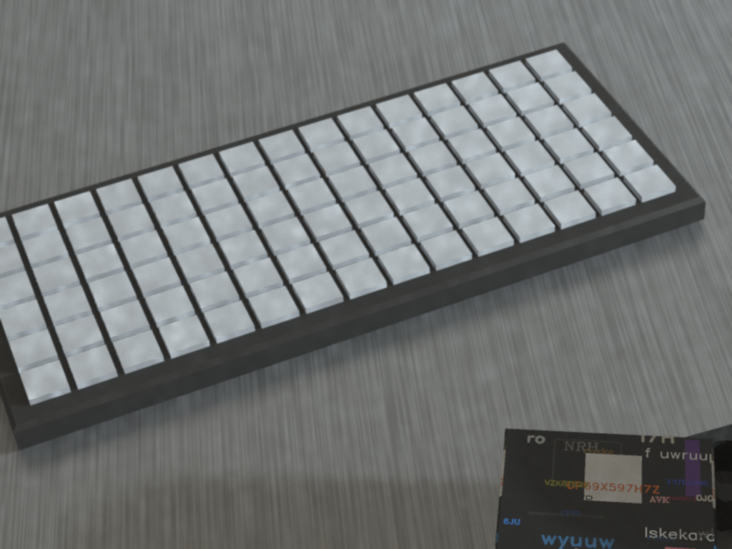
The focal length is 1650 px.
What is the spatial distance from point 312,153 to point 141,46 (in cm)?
14.3

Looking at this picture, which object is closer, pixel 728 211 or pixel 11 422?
pixel 11 422

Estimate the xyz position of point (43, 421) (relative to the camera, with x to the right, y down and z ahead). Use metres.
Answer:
(-0.124, 0.056, 0.630)

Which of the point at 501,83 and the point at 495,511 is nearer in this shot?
the point at 495,511

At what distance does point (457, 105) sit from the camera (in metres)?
0.751

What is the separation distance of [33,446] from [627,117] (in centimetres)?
29.9

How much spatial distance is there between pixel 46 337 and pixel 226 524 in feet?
0.376

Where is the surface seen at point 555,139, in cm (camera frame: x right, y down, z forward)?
(8.3, -6.0, 72.6)

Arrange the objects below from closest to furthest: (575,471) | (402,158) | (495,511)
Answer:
(575,471), (495,511), (402,158)

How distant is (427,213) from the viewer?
69.6 centimetres

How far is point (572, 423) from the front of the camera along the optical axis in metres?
0.627

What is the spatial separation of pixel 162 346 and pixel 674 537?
9.25 inches

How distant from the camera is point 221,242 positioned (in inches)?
27.21

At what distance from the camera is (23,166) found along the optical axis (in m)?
0.765

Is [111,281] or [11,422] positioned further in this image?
[111,281]

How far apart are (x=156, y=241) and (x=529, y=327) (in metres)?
0.161

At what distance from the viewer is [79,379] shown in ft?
2.096

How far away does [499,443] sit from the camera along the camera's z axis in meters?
0.623

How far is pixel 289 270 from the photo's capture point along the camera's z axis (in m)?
0.676

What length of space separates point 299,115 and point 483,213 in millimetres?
128

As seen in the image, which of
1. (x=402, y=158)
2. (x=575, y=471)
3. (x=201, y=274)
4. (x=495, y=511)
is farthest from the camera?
(x=402, y=158)

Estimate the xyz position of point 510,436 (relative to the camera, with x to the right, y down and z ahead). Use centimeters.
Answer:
(4.7, 5.3, 54.0)

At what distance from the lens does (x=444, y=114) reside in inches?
29.30
